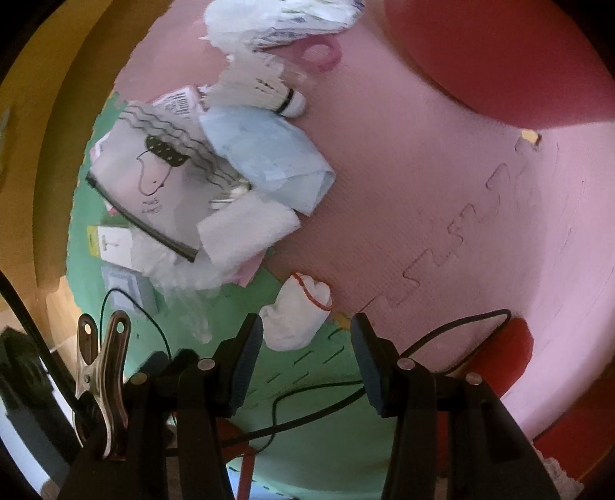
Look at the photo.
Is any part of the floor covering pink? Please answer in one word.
Yes

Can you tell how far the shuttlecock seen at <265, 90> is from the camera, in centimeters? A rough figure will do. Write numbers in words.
fifteen centimetres

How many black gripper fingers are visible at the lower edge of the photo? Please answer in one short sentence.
There are two black gripper fingers visible.

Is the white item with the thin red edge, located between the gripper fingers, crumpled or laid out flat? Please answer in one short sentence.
The white item with the thin red edge is crumpled.

